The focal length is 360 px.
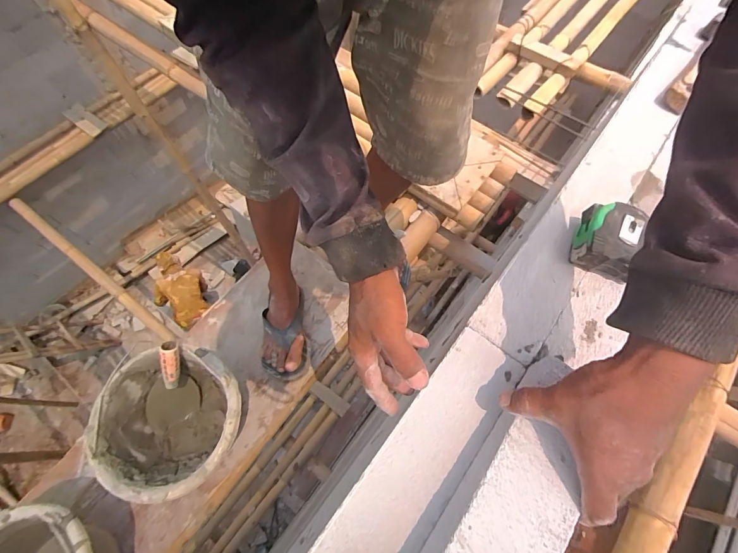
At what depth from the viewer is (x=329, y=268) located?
3.020ft

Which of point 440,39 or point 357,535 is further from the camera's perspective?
point 440,39

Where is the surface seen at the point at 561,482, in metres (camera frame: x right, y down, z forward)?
(0.151, 0.162, 0.283)

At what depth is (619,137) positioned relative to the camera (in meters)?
0.486

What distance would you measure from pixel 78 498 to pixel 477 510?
83.3 cm

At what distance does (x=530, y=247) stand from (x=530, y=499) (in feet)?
0.836

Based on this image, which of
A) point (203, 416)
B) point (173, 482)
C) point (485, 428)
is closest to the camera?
point (485, 428)

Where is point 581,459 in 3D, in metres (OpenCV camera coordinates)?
(0.149, 0.129, 0.253)

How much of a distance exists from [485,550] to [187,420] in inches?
26.74

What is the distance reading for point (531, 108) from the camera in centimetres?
118.8

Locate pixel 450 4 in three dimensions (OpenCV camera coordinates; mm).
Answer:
(90, -300, 396)

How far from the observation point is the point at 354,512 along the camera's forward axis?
12.19 inches

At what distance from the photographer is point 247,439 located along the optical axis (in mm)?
760

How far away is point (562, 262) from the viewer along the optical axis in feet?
1.357

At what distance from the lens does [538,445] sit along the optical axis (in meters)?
0.294

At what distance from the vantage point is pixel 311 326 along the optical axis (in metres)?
0.860

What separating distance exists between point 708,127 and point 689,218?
0.174 feet

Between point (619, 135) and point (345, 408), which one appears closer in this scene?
point (619, 135)

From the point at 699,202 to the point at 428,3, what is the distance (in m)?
0.343

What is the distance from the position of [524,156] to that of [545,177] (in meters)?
0.102

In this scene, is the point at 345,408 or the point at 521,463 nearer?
the point at 521,463

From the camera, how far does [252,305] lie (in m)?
0.876

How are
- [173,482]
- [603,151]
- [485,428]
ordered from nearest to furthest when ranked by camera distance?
[485,428]
[603,151]
[173,482]
